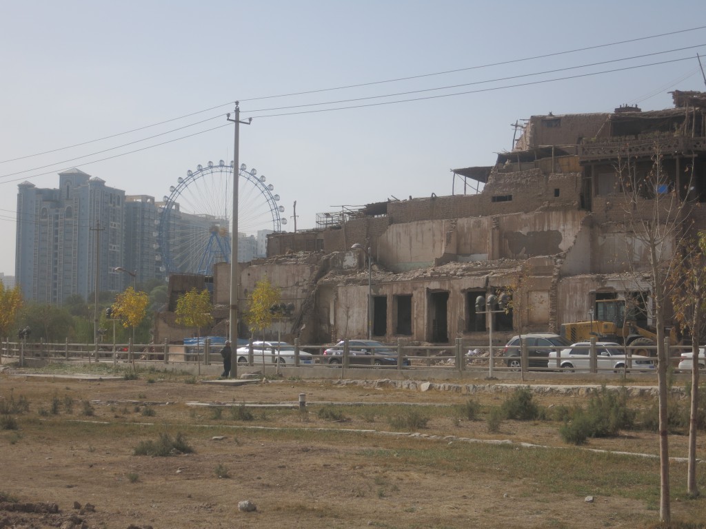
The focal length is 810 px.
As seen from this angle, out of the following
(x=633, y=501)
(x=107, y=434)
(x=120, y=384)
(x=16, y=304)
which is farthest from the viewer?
(x=16, y=304)

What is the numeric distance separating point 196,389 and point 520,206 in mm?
34891

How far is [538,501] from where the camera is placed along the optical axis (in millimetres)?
9852

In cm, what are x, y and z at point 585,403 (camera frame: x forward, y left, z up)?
(2058, -593, -356)

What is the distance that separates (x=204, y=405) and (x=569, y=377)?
11.9 metres

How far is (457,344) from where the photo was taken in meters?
28.9

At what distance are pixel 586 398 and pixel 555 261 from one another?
2606cm

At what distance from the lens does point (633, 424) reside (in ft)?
54.0

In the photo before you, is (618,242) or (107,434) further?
(618,242)

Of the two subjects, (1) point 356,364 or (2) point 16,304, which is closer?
(1) point 356,364

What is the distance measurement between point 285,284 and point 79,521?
53.3 meters

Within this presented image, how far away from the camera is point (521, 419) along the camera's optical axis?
60.4ft

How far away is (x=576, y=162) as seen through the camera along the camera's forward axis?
189 ft

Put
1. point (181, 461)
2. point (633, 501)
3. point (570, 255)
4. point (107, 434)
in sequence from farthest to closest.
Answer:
1. point (570, 255)
2. point (107, 434)
3. point (181, 461)
4. point (633, 501)

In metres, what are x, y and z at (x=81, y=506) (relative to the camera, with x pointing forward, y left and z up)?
(9.34, 3.14, -2.80)

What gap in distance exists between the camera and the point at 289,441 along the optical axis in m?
15.1

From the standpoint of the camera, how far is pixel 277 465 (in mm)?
12336

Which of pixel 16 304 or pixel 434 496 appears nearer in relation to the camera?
pixel 434 496

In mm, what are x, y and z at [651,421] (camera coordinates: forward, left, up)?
(16172, -5973, -3155)

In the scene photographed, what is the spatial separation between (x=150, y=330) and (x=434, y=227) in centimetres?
3299

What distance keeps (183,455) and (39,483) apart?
2.82 metres

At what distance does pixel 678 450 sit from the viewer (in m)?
13.6

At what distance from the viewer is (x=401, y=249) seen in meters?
61.6
